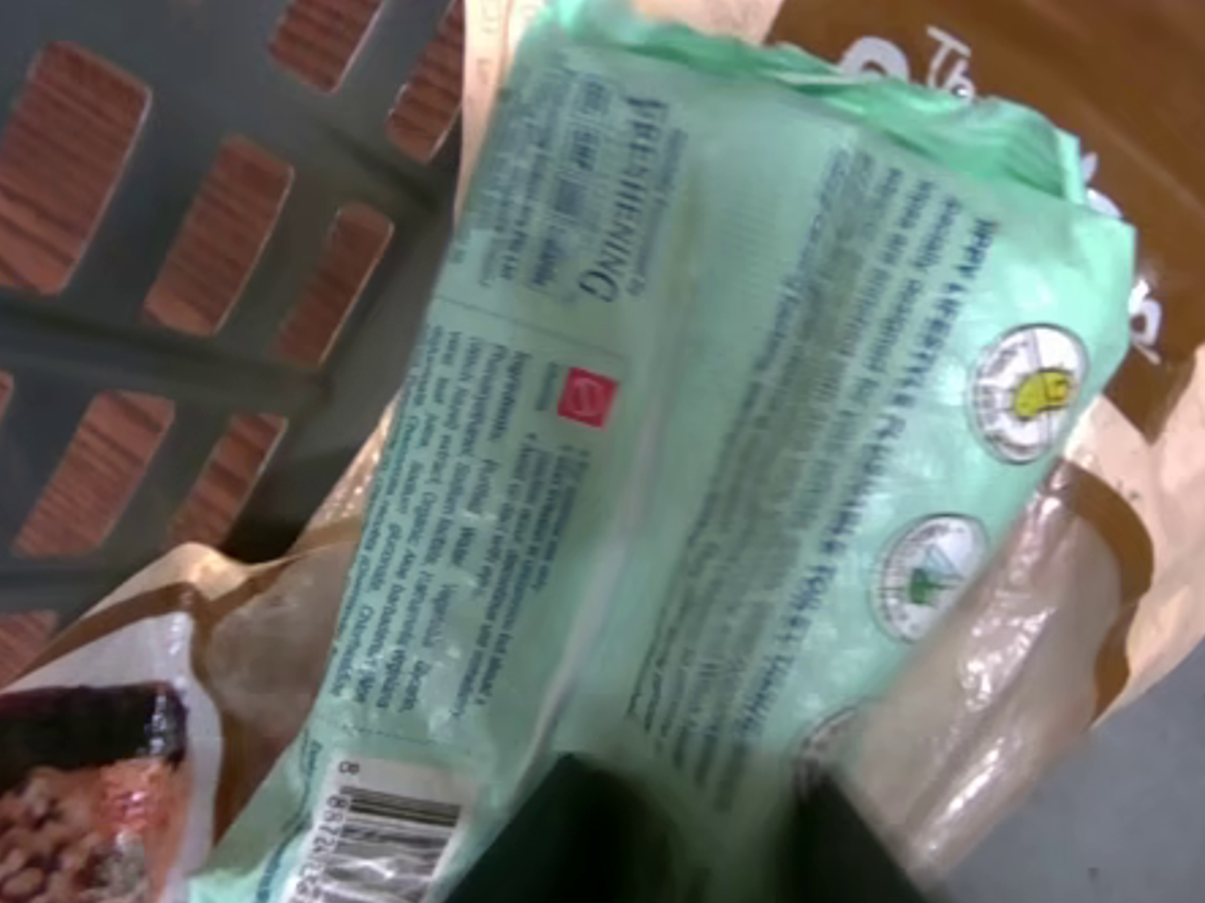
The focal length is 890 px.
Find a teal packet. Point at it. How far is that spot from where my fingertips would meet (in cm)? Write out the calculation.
Where the fingertips would meet: at (682, 802), depth ≈ 9.5 cm
Teal packet: at (771, 352), depth ≈ 8.4 cm
Ahead = object depth - fingertip depth = 8.4 - 9.5 = -1.1 cm
Right of the fingertips ≈ 0.9 cm
Down from the fingertips ≈ -4.7 cm
Straight-line distance = √(ahead² + right² + down²) = √((-1.1)² + 0.9² + (-4.7)²) = 4.9 cm
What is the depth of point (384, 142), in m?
0.128
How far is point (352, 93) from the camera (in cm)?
11.8
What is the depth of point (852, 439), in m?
0.080
